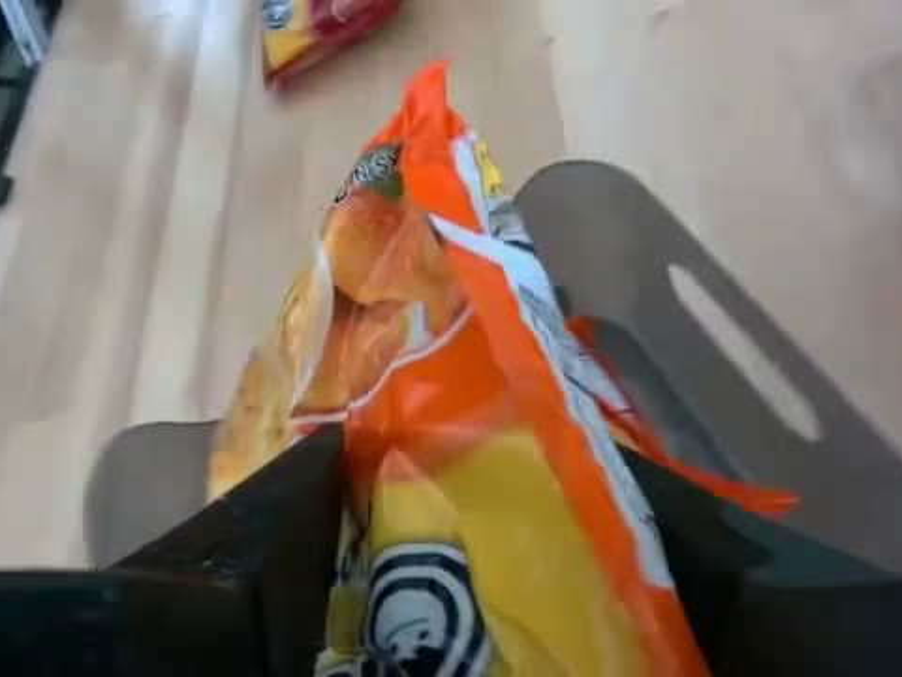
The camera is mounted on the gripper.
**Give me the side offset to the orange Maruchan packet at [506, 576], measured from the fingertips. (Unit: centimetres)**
0.4 to the right

